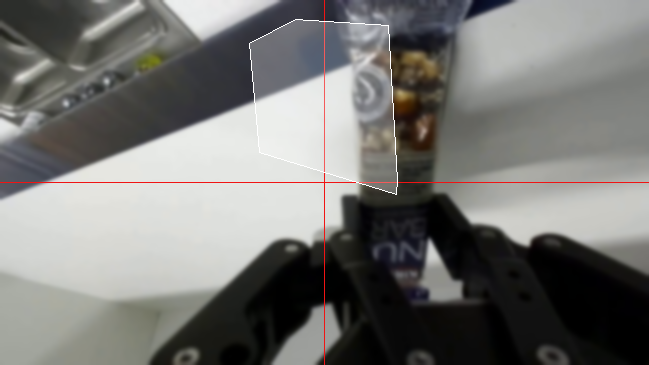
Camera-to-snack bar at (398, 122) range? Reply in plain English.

The distance between the lens and the snack bar at (398, 122) is 13.3 centimetres.

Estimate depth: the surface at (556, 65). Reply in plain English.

From the viewpoint of this photo, the surface at (556, 65) is 14.4 centimetres away.

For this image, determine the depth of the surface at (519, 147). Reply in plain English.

Relative to the camera, the surface at (519, 147) sits at a depth of 18.9 centimetres.

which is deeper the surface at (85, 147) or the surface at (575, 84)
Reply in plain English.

Of the pair the surface at (85, 147) and the surface at (575, 84), the one farther out is the surface at (85, 147).

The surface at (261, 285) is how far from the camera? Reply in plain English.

The camera sees the surface at (261, 285) at a depth of 10.3 centimetres.

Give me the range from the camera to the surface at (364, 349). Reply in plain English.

The distance from the camera to the surface at (364, 349) is 8.3 centimetres.

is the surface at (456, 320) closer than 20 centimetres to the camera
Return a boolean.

true

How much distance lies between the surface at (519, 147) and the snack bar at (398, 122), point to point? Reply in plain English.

The straight-line distance between the surface at (519, 147) and the snack bar at (398, 122) is 9.2 centimetres.

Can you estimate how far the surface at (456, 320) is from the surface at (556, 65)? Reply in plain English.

The segment joining the surface at (556, 65) and the surface at (456, 320) has a length of 11.1 centimetres.

